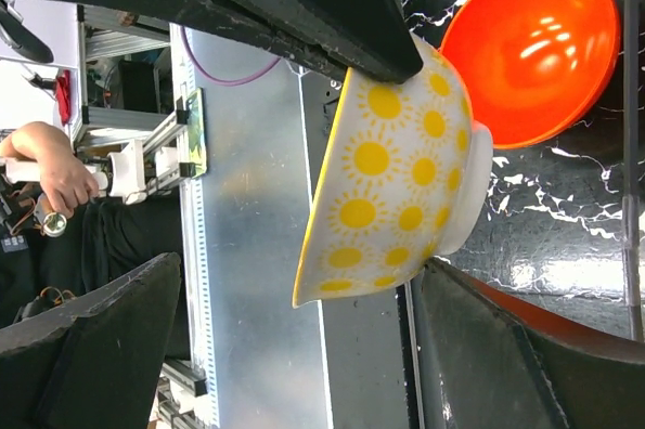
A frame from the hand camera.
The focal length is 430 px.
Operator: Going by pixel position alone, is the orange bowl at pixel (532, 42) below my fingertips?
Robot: No.
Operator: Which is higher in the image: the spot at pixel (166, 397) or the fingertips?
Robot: The fingertips are higher in the image.
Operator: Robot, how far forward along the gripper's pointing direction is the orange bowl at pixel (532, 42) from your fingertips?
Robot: 18.6 cm more.
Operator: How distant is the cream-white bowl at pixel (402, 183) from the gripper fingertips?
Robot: It measures 5.0 cm.
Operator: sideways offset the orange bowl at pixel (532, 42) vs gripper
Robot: Probably 15.7 cm to the right.
